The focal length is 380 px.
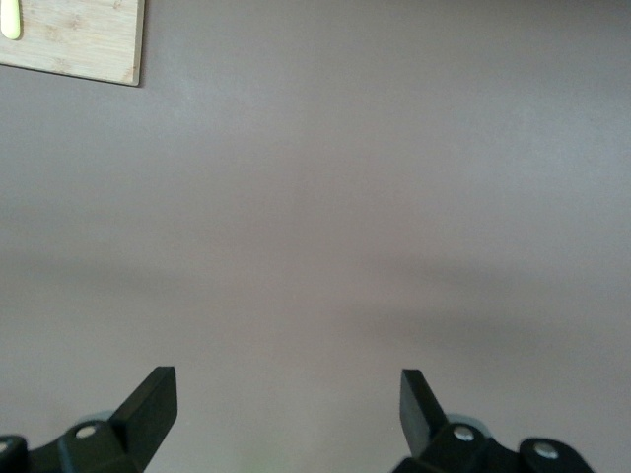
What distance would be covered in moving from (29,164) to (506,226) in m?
0.700

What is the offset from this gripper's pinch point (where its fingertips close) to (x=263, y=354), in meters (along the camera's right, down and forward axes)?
(-0.075, 0.124, 0.438)

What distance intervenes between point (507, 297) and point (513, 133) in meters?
0.238

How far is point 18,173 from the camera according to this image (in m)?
0.555

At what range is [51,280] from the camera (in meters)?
0.587

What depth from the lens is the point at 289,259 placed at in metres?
0.569

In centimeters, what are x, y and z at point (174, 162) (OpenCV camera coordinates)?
(-20.6, -10.9, 54.5)

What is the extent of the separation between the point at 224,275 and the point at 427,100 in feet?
1.261

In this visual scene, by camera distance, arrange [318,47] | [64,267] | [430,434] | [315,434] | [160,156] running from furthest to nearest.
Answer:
[315,434], [64,267], [160,156], [318,47], [430,434]

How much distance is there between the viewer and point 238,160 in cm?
54.1

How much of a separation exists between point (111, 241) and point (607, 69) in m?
0.736

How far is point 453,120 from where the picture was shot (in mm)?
521

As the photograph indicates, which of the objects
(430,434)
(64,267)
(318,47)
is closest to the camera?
(430,434)

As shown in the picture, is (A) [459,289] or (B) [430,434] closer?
(B) [430,434]

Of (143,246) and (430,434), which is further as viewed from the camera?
(143,246)

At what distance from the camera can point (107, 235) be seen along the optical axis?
570 mm

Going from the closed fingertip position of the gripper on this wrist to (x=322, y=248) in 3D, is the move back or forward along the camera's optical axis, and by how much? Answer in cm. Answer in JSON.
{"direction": "forward", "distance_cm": 40.0}

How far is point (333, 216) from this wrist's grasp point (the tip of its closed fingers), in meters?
0.402

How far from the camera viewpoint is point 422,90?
51.5 cm

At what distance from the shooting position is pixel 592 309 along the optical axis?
570 mm

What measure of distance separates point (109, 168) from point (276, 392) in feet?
1.400

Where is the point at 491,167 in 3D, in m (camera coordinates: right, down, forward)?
(0.243, -0.100, 0.532)

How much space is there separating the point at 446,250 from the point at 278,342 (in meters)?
0.291

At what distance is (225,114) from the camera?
529 millimetres

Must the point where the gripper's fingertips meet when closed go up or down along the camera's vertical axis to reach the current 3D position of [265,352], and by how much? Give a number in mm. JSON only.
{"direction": "down", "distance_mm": 120}

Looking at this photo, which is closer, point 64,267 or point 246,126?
point 246,126

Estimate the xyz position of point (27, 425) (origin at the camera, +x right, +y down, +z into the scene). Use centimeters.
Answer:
(-49.2, 31.7, 64.1)
